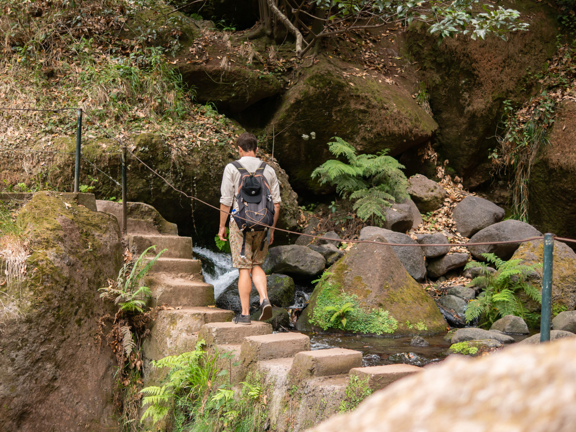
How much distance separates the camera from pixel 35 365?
12.4ft

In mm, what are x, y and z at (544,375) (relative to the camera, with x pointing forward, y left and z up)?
(712, -427, -266)

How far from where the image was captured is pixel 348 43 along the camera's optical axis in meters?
11.5

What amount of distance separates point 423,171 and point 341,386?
32.8ft

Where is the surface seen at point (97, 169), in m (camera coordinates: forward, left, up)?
(7.21, 3.22, 0.78)

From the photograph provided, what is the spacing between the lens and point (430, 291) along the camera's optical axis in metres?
8.30

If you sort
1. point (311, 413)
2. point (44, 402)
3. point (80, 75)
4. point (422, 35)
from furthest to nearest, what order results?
point (422, 35) → point (80, 75) → point (44, 402) → point (311, 413)

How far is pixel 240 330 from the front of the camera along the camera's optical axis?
4141 mm

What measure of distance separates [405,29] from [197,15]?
5585mm

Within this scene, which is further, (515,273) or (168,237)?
(515,273)

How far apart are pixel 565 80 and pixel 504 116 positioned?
1561 mm

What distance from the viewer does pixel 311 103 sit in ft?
32.2

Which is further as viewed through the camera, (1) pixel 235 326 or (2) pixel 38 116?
(2) pixel 38 116

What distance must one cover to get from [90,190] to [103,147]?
0.78 metres

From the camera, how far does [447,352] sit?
5363 millimetres

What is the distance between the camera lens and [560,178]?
9977mm

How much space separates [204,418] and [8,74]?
26.9 ft

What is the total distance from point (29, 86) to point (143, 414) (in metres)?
7.15

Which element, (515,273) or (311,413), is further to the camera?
(515,273)

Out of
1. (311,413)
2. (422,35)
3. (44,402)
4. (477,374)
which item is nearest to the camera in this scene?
(477,374)

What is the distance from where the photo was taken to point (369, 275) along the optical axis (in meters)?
6.60

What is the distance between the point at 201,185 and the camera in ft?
26.9

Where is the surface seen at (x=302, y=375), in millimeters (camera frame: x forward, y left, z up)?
(3123, -104, -1167)
